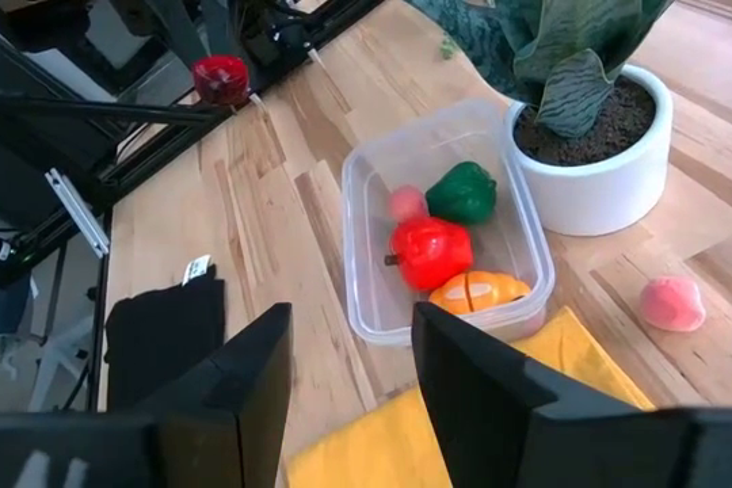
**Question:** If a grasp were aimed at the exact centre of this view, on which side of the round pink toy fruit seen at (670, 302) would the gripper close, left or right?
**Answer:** left

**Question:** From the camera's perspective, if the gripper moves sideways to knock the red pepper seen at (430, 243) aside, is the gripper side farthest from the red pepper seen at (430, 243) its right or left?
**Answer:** left

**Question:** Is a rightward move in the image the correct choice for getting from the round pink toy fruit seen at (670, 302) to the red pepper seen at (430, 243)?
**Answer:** no

